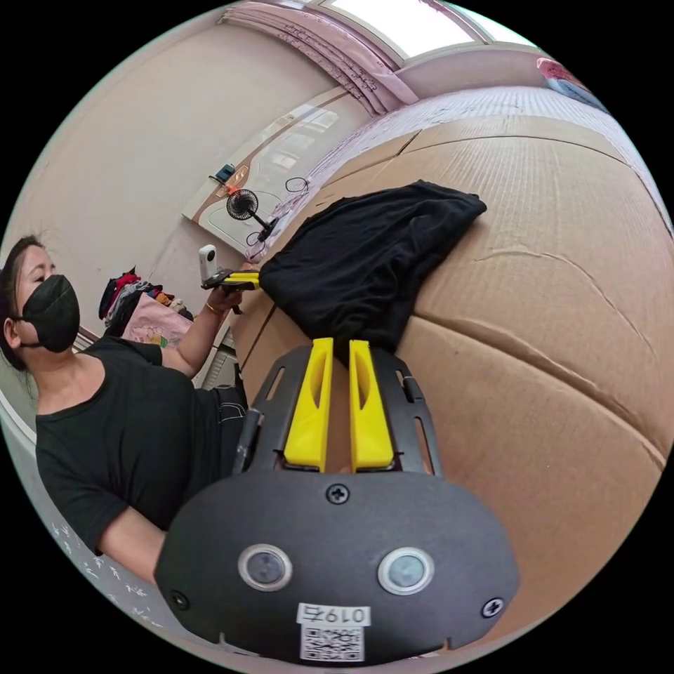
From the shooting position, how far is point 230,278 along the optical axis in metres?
0.461

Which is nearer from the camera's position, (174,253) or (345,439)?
(345,439)

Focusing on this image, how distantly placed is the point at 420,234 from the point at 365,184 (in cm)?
46.2

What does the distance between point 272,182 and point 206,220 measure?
1.985ft

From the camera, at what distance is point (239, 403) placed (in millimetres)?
420

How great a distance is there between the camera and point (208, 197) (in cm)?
109.3

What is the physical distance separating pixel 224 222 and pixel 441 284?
65.96 inches

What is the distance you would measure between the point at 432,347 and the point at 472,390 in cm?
5.6

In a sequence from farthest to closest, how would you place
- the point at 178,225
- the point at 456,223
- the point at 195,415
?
the point at 178,225 > the point at 195,415 > the point at 456,223

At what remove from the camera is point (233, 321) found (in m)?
0.778

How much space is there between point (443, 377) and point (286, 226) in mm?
1085

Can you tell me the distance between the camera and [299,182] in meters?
1.312

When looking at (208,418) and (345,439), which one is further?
(208,418)

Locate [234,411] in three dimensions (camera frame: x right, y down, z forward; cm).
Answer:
(-24.0, 15.9, 39.9)

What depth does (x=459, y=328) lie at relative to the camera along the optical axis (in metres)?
0.165

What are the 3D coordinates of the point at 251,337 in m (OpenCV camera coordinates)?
(-0.248, -0.012, 0.525)

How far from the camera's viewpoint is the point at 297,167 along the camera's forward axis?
1289 mm

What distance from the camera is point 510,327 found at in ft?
0.433

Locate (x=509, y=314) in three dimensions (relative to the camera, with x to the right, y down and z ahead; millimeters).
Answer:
(150, -23, 136)

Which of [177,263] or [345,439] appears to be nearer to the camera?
[345,439]

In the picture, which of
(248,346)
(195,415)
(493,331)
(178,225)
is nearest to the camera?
(493,331)

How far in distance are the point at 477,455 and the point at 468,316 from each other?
4.76 inches

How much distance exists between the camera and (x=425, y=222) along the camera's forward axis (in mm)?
216
